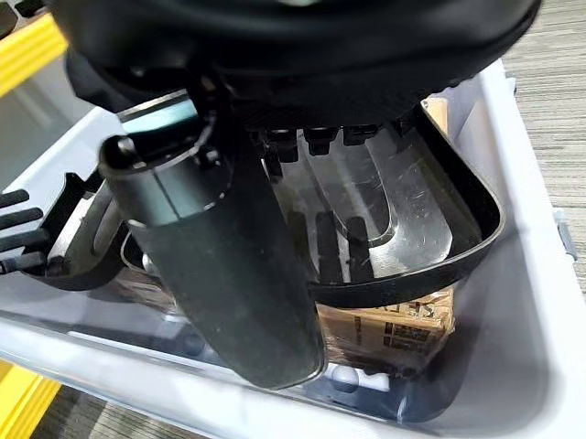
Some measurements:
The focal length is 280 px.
Estimate the distance that separates point (x=264, y=114) and point (x=300, y=302). In millimetres, please. Just the number.
=> 55
Which object has the greater depth, point (x=275, y=346) or point (x=351, y=25)?
=> point (x=275, y=346)
what is the distance from camera to point (x=358, y=170) minus the distance to point (x=430, y=230)
In millimetres, please. Just the number.
=> 52
What's the distance between point (x=351, y=25) and point (x=358, y=170) in millimetres? Just the number.
=> 221
depth of point (x=264, y=114)
In millimetres, please. Just the number.
=> 64
More than 200 millimetres between the camera and point (x=279, y=375)? (Y/N)
=> N
Does point (x=300, y=302) sit beyond the 160 millimetres mark from the camera? (Y/N)
=> N
